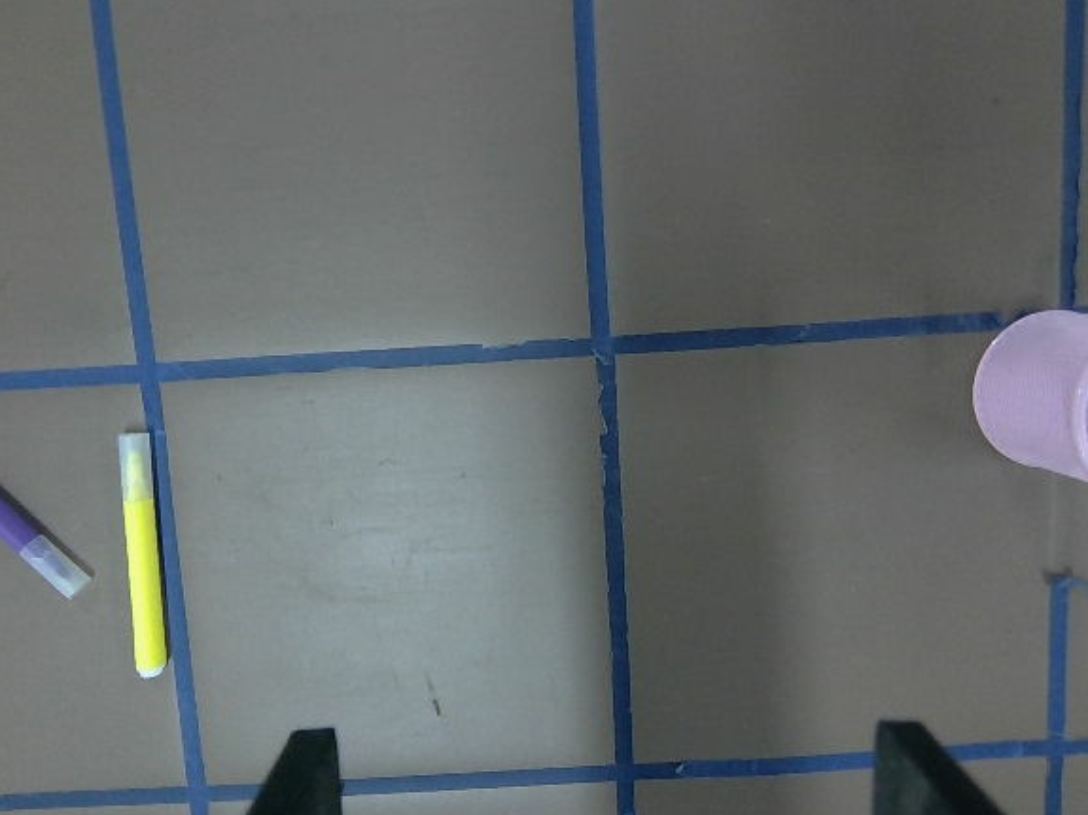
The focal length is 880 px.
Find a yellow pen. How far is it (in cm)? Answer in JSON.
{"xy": [135, 445], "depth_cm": 46.0}
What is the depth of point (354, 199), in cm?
45.0
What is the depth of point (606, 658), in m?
0.48
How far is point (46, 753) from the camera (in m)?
0.49
